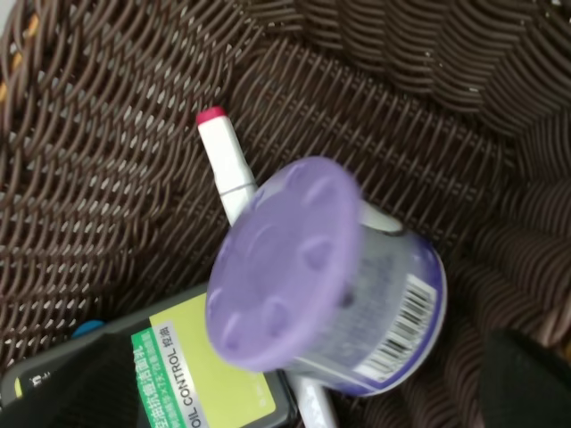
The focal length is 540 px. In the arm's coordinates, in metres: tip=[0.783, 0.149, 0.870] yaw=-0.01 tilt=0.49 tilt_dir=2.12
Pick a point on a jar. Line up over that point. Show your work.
Jar: pixel (375, 312)
Where the gripper would land: (319, 335)
Gap right in the picture ≈ 0.014 m
Gap up in the picture ≈ 0.005 m
Picture right, in the arm's axes = (cos(yaw), sin(yaw)) = (cos(-0.01), sin(-0.01)) = (1.000, -0.010)
Picture up, in the arm's axes = (-sin(yaw), cos(yaw)) = (0.010, 1.000)
Move = gap right × picture right + gap up × picture up = 0.014 × (1.000, -0.010) + 0.005 × (0.010, 1.000) = (0.014, 0.005) m
Target = tip + move = (0.783, 0.149) + (0.014, 0.005) = (0.797, 0.154) m
Length of the move = √(0.014² + 0.005²) = 0.015 m
Already lined up (within 0.02 m)? 0.015 < 0.02, so yes
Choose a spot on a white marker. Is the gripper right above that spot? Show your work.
White marker: pixel (227, 174)
Where the gripper would land: (319, 335)
Gap right in the picture ≈ -0.051 m
Gap up in the picture ≈ 0.048 m
Picture right, in the arm's axes = (cos(yaw), sin(yaw)) = (cos(-0.01), sin(-0.01)) = (1.000, -0.010)
Picture up, in the arm's axes = (-sin(yaw), cos(yaw)) = (0.010, 1.000)
Move = gap right × picture right + gap up × picture up = -0.051 × (1.000, -0.010) + 0.048 × (0.010, 1.000) = (-0.051, 0.049) m
Target = tip + move = (0.783, 0.149) + (-0.051, 0.049) = (0.732, 0.198) m
Length of the move = √((-0.051)² + 0.049²) = 0.071 m
Lined up (within 0.02 m)? 0.071 ≥ 0.02, so no
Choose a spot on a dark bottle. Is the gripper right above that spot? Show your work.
Dark bottle: pixel (192, 375)
Where the gripper would land: (319, 335)
Gap right in the picture ≈ -0.053 m
Gap up in the picture ≈ -0.024 m
Picture right, in the arm's axes = (cos(yaw), sin(yaw)) = (cos(-0.01), sin(-0.01)) = (1.000, -0.010)
Picture up, in the arm's axes = (-sin(yaw), cos(yaw)) = (0.010, 1.000)
Move = gap right × picture right + gap up × picture up = -0.053 × (1.000, -0.010) + (-0.024) × (0.010, 1.000) = (-0.053, -0.023) m
Target = tip + move = (0.783, 0.149) + (-0.053, -0.023) = (0.730, 0.126) m
Length of the move = √((-0.053)² + (-0.023)²) = 0.058 m
Lined up (within 0.02 m)? 0.058 ≥ 0.02, so no
